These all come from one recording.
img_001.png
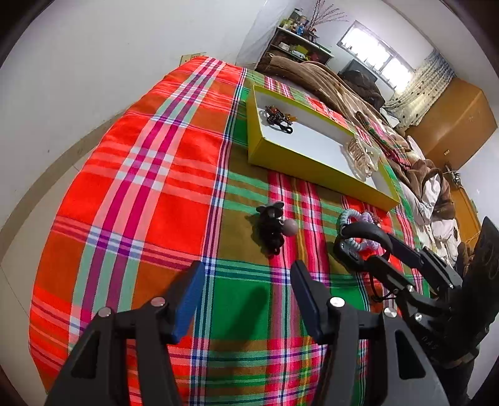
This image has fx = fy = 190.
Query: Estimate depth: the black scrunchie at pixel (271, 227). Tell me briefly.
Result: I'd estimate 151 mm.
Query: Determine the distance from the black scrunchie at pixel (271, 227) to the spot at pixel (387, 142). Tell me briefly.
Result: Close to 1072 mm.
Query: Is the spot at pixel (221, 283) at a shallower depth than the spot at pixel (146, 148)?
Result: yes
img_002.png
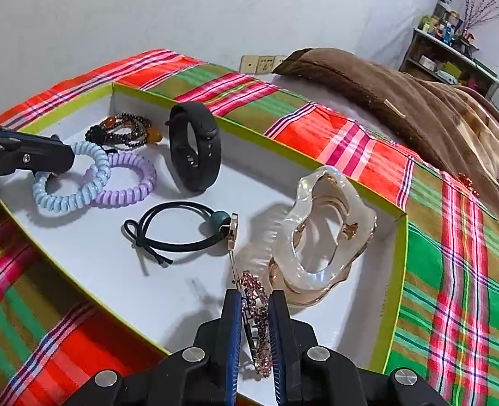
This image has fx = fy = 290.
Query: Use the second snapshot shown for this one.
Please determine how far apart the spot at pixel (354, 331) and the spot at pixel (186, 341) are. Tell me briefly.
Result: Roughly 91 mm.
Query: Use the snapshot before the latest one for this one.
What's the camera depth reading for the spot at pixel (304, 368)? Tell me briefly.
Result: About 108 mm.
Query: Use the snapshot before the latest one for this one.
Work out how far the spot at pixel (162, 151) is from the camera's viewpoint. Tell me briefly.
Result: About 157 mm from the camera.
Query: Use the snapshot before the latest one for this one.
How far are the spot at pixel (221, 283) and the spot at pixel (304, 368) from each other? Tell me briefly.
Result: About 97 mm apart.
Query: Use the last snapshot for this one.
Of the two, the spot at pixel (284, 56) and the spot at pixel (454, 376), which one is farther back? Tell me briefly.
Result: It's the spot at pixel (284, 56).
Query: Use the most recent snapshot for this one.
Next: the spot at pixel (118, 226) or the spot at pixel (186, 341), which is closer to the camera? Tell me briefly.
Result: The spot at pixel (186, 341), by the look of it.
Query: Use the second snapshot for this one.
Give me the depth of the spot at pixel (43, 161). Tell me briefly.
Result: I'd estimate 139 mm.
